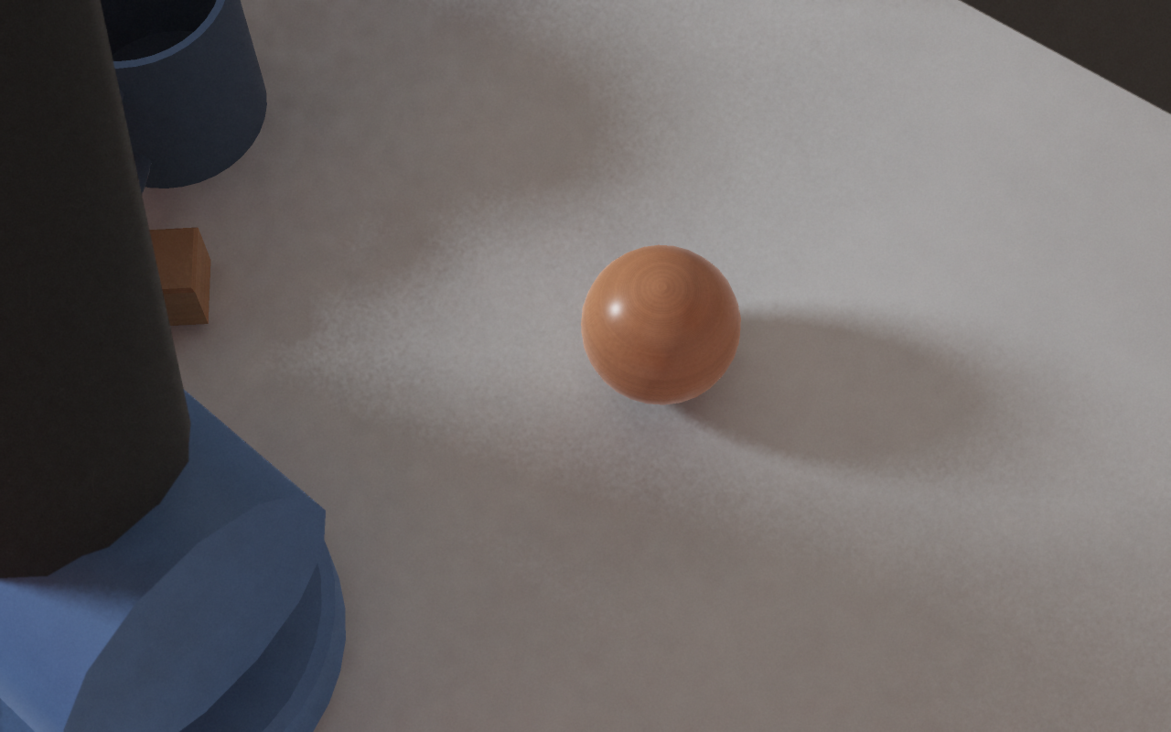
Along the optical axis, the mug @ [185, 86] is offset behind point [221, 447] by 15.6 cm.
The z-distance from the camera to point [773, 641] is 66.1 cm.
From the lens, the ball @ [660, 325] is about 65.5 cm away.
The range from the camera to point [200, 582] is 52.3 cm.
Going straight from the mug @ [185, 86] to the ball @ [660, 325] covers 19.5 cm.
